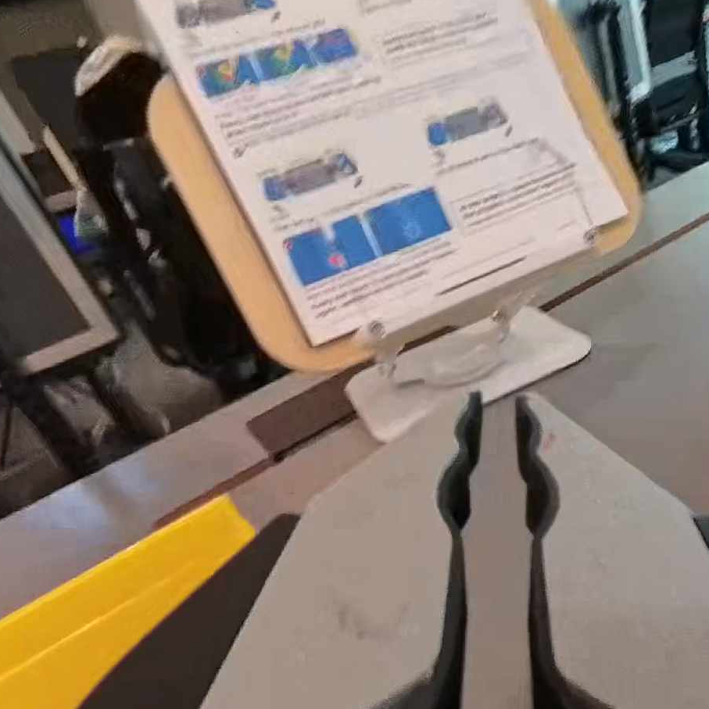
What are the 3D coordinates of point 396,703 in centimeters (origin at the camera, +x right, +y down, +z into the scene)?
(0.5, 3.8, 6.4)

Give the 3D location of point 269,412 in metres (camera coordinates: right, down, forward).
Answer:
(-0.078, 0.066, 0.703)

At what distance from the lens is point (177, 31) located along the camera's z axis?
52.3cm

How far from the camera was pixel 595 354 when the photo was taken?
1.860 feet

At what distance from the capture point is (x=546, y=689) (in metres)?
0.06

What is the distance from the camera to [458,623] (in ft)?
0.24

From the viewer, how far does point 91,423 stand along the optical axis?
3.02 m

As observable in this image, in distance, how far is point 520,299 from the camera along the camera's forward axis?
61.7cm

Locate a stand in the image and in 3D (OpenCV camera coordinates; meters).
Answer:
(353, 62), at (0.011, -0.214, 0.526)

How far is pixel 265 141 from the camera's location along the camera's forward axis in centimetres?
50.8

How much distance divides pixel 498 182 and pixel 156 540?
14.15 inches

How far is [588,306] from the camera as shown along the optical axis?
2.171ft
